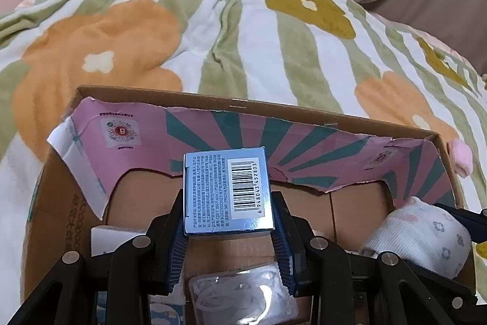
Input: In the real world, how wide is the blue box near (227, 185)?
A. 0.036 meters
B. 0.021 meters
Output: A.
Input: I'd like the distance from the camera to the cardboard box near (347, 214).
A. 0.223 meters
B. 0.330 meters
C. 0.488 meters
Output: A.
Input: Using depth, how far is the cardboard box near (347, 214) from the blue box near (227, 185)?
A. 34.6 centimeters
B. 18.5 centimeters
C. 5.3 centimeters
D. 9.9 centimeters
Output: B.
